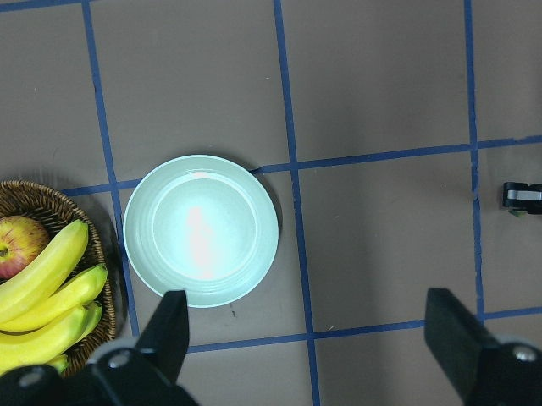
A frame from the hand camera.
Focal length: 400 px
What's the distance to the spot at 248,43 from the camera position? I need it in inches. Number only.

19.7

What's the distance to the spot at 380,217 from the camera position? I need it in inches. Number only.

21.0

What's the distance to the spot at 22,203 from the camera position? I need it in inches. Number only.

19.8

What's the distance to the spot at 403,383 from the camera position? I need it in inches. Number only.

22.2

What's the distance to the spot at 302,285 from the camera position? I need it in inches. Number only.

21.3

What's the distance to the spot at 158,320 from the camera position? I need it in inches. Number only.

4.7

